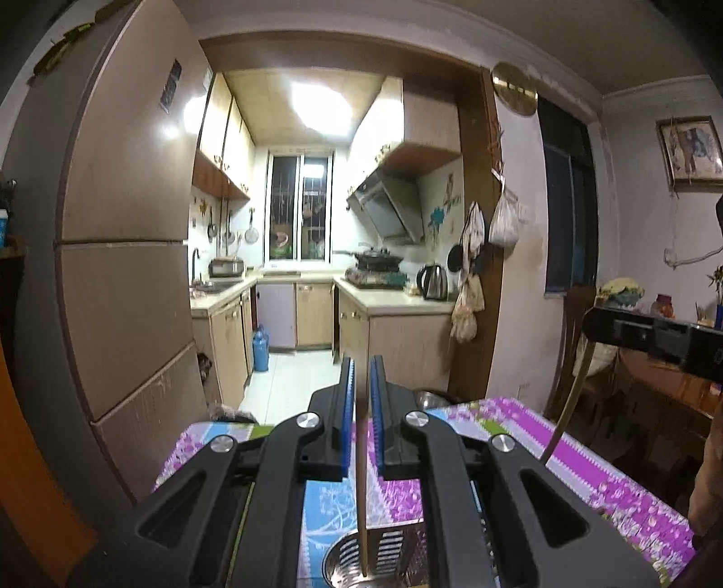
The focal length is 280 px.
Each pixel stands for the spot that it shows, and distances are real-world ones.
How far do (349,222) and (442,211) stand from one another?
1.624 meters

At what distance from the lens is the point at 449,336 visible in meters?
1.516

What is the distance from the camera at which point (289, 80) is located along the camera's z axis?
1.502m

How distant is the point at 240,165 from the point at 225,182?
0.313 meters

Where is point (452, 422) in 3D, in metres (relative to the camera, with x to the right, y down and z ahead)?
(0.193, 0.262, 0.533)

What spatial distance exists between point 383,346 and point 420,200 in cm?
120.6

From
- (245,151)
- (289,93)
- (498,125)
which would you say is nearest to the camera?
(498,125)

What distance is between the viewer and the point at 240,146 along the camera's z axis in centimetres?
208.1

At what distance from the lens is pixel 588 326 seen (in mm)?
113

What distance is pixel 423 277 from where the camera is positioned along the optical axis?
5.232 feet

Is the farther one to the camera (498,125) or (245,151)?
(245,151)

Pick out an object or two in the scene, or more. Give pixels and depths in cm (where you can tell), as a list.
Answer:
- thin pale wooden chopstick (362, 475)
- perforated metal utensil holder (337, 561)
- wooden chair (574, 344): 134.1 cm

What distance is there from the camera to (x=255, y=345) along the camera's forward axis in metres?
2.328

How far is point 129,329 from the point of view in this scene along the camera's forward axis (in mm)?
481

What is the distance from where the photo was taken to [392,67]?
1077 millimetres

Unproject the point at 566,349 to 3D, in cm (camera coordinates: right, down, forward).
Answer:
(127.1, 30.9, 137.0)

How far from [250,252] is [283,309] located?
2.751ft

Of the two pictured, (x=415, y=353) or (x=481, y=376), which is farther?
(x=415, y=353)
